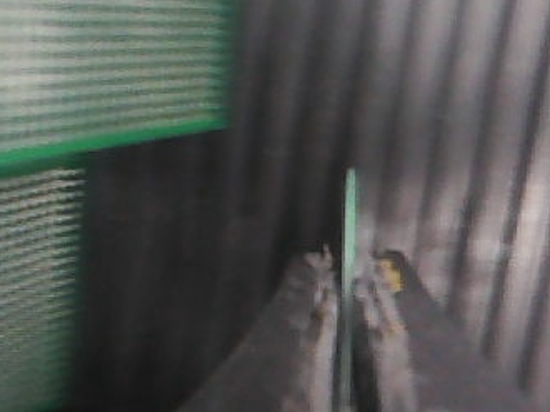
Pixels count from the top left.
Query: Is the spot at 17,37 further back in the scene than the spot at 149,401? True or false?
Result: false
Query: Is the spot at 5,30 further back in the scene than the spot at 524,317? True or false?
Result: false
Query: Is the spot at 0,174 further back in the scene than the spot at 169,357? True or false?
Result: false
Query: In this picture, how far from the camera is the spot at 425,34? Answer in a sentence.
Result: The spot at 425,34 sits about 17.0 cm away.
